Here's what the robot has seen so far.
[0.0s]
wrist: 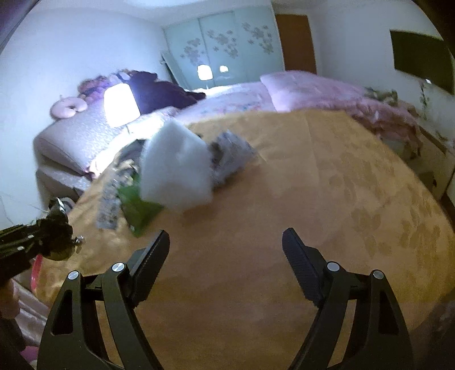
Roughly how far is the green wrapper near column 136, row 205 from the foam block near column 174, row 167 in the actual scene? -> Approximately 6.8 cm.
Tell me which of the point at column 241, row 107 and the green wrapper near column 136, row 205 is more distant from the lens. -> Probably the point at column 241, row 107.
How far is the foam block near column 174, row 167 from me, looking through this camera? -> Looks like 14.8 cm.
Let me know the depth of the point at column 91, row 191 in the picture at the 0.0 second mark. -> Close to 26.9 cm.
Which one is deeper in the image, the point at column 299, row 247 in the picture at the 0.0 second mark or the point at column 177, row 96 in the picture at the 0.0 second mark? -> The point at column 177, row 96 in the picture at the 0.0 second mark is the more distant one.
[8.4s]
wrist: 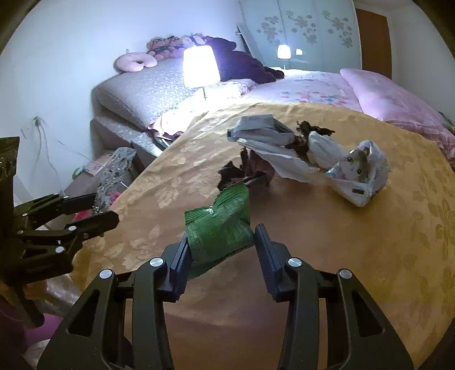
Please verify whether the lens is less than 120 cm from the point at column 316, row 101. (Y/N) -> Y
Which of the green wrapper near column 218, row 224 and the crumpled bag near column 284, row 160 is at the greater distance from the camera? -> The crumpled bag is further.
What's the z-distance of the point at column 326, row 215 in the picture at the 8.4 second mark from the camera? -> About 14.5 cm from the camera.
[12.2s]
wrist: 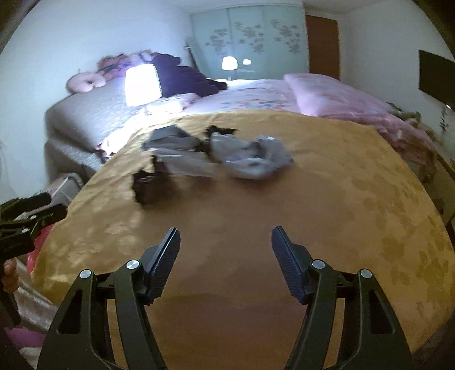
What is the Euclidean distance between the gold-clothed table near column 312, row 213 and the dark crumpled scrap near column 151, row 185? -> Best guess: 16.8 cm.
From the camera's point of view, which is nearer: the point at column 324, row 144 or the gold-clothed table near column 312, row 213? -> The gold-clothed table near column 312, row 213 is closest.
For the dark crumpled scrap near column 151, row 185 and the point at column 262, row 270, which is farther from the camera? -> The dark crumpled scrap near column 151, row 185 is more distant.
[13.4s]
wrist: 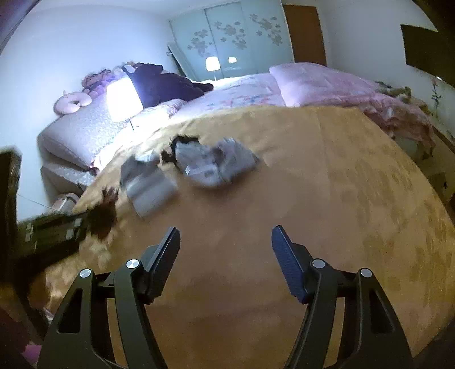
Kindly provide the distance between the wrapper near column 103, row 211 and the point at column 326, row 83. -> Somewhere around 94.4 cm.
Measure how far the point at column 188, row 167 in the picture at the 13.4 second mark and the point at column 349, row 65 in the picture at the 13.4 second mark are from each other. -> Just about 364.5 cm.
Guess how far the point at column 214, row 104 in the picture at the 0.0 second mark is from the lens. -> 120.2 cm from the camera.
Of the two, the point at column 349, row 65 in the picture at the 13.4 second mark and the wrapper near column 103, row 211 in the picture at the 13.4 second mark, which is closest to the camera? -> That would be the wrapper near column 103, row 211 in the picture at the 13.4 second mark.
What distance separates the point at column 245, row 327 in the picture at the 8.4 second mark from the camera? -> 9.3 cm.
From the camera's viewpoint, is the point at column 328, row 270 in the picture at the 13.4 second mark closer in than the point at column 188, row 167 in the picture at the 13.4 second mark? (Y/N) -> Y
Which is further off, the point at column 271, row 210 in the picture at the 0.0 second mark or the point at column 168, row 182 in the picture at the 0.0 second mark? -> The point at column 271, row 210 in the picture at the 0.0 second mark is the more distant one.
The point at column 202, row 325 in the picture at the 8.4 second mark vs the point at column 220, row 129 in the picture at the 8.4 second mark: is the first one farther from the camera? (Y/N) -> N
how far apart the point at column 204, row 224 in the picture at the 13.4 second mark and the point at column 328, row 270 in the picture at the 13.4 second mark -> Around 12.2 cm.
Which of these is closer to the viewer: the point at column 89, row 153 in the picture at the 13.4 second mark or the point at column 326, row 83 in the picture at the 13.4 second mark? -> The point at column 326, row 83 in the picture at the 13.4 second mark.
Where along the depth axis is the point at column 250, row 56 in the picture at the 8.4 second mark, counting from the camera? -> Looks like 121.5 cm.
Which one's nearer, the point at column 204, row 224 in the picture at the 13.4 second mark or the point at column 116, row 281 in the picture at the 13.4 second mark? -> That's the point at column 116, row 281 in the picture at the 13.4 second mark.
